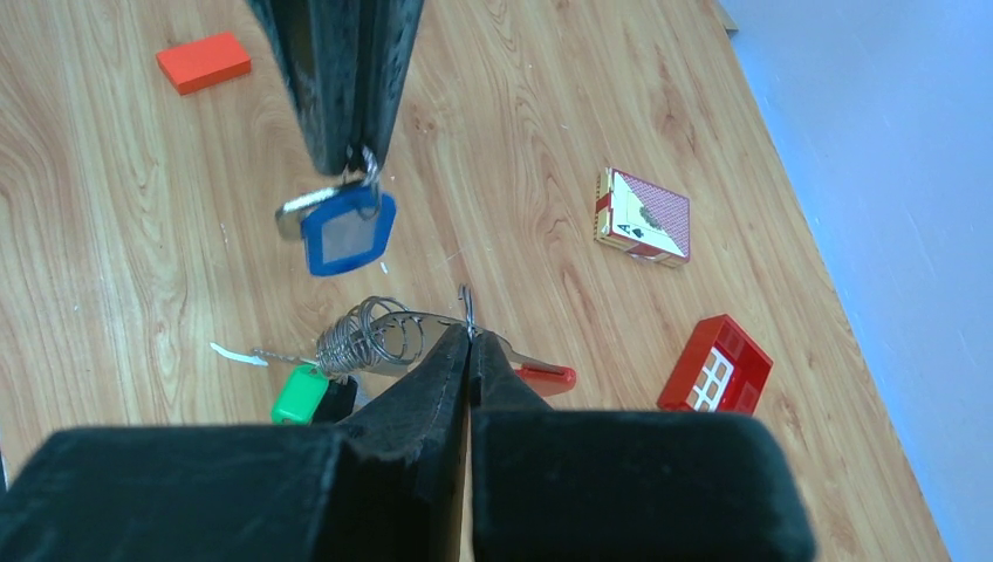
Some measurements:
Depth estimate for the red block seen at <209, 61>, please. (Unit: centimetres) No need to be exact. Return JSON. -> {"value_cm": 33}
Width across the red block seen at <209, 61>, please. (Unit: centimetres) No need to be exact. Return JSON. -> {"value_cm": 3}
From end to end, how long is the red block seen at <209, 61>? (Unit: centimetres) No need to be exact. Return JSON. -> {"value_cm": 5}
